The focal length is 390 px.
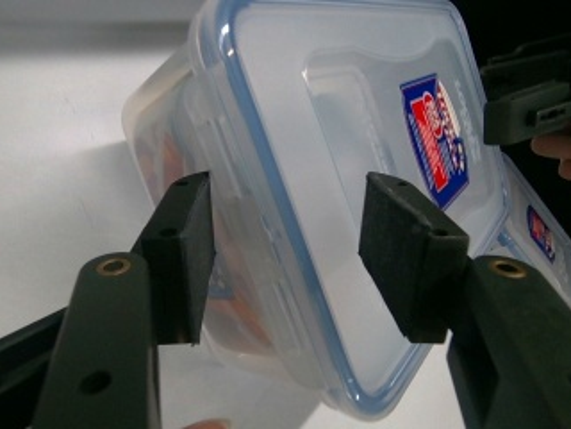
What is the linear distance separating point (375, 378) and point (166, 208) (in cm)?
8.4

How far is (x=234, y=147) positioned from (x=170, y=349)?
0.08m

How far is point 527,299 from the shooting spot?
6.8 centimetres

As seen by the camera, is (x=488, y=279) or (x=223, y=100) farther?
(x=223, y=100)

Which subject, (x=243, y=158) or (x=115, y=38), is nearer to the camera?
(x=243, y=158)

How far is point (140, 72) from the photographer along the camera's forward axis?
0.573ft

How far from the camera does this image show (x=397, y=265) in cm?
9.1

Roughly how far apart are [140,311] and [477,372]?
6.1cm

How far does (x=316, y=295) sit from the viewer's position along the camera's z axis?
0.10m

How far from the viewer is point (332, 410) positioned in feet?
0.58

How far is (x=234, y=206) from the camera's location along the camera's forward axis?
0.11 meters

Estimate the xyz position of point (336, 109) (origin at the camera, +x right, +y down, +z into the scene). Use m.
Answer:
(0.017, -0.036, 0.133)

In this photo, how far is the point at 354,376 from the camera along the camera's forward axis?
111 mm

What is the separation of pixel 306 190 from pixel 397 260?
31mm

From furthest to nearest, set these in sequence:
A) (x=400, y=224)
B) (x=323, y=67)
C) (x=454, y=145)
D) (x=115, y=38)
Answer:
1. (x=454, y=145)
2. (x=115, y=38)
3. (x=323, y=67)
4. (x=400, y=224)

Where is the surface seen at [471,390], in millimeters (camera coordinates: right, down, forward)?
(34, 32, 72)

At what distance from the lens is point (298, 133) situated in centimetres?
11.1

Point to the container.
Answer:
(331, 134)
